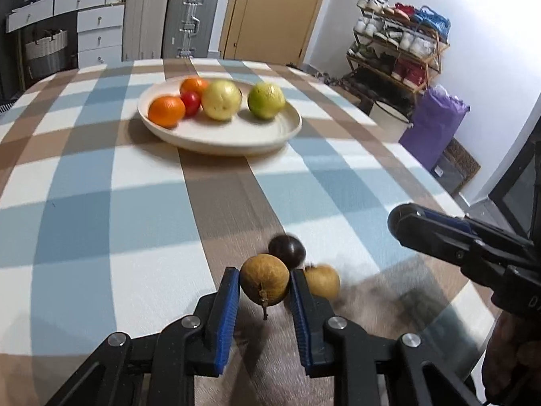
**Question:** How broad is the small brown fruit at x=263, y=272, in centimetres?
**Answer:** 2.5 cm

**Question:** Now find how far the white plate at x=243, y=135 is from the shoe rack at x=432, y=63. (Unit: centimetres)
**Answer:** 157.6 cm

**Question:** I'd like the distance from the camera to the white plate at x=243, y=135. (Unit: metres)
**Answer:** 0.271 m

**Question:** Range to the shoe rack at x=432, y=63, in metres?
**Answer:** 1.062 m

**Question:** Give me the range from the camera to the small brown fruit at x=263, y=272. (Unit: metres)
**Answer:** 0.116 m

